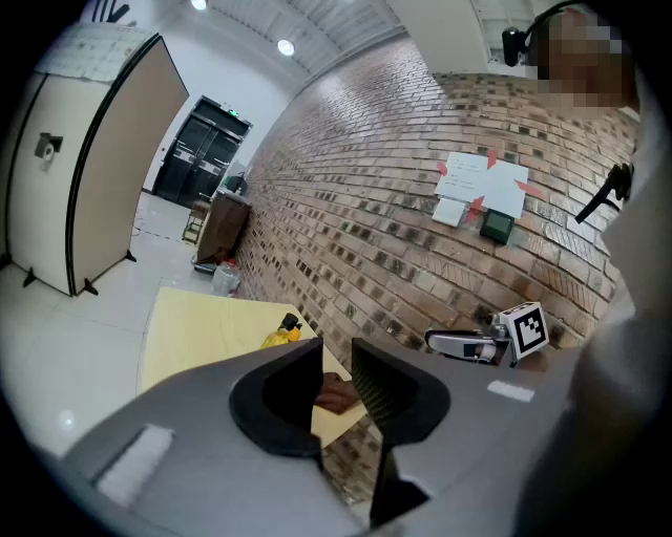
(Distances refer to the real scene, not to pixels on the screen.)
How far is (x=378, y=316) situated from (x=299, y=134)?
7.399ft

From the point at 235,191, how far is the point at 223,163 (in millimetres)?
2605

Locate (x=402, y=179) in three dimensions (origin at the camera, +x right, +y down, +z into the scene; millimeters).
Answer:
(270, -358, 598)

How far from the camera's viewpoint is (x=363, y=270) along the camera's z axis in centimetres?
62.5

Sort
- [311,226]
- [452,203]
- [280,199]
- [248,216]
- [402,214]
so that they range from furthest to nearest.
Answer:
[248,216]
[280,199]
[311,226]
[402,214]
[452,203]

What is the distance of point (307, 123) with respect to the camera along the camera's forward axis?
5.457 ft

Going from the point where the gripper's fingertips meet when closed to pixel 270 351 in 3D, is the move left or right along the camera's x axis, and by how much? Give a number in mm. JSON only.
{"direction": "left", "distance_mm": 46}

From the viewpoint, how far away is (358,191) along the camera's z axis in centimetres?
74.7

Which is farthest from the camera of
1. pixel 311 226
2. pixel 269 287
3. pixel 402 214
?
pixel 269 287

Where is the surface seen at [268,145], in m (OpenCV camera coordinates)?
(-1.583, -2.691, 2.909)

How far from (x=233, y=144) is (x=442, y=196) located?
557.5cm

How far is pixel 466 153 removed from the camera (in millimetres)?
430

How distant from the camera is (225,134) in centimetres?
317.5

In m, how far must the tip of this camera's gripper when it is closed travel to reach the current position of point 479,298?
0.455

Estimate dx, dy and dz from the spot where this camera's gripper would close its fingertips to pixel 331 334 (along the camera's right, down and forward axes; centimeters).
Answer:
(-3.9, 24.8, 53.9)

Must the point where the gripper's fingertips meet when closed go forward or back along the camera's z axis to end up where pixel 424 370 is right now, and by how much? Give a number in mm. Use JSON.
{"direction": "back", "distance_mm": 56}

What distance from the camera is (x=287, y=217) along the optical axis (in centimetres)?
116.9

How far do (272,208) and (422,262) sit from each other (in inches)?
56.76

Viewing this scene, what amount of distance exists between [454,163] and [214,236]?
215.8 centimetres

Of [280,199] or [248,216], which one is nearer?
[280,199]

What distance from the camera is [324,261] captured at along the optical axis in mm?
779

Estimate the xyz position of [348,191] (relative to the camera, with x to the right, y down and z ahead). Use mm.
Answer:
(50, -388, 799)

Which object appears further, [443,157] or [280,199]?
[280,199]

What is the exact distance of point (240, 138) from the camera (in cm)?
348.2

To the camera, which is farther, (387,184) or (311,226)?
(311,226)

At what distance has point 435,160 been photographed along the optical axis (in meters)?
0.515

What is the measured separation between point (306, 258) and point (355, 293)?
1.279ft
